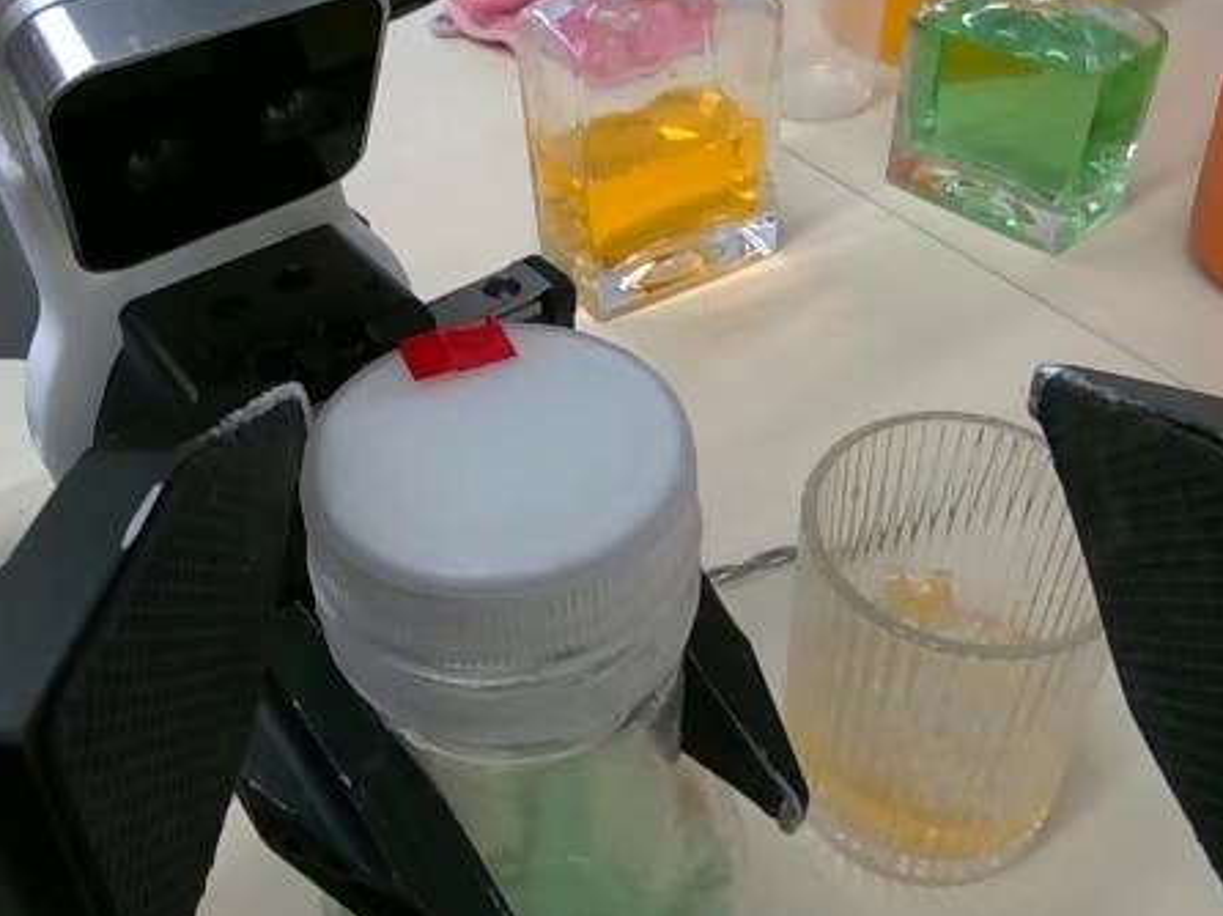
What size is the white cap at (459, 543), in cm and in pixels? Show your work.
Physical span ≈ 3.9 cm
Edge pixels: (311, 558), (701, 519)
Apparent span = √((701 − 311)² + (558 − 519)²) = 392 px
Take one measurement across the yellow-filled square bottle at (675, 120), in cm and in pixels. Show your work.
Physical span ≈ 10.0 cm
Edge pixels: (527, 120), (777, 120)
Apparent span = 777 − 527 = 250 px
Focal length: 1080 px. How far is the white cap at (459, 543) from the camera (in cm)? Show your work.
Depth = focal length × physical span / apparent span = 1080 × 3.9 / 392 = 10.7 cm
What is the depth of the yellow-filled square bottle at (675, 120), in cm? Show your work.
Depth = focal length × physical span / apparent span = 1080 × 10.0 / 250 = 43.2 cm
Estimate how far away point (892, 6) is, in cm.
58.7
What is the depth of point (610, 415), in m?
0.113
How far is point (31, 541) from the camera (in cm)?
6.8
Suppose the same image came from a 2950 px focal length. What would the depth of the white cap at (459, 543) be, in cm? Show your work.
Depth = focal length × physical span / apparent span = 2950 × 3.9 / 392 = 29.3 cm
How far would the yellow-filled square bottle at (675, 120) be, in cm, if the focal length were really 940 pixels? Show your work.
Depth = focal length × physical span / apparent span = 940 × 10.0 / 250 = 37.6 cm
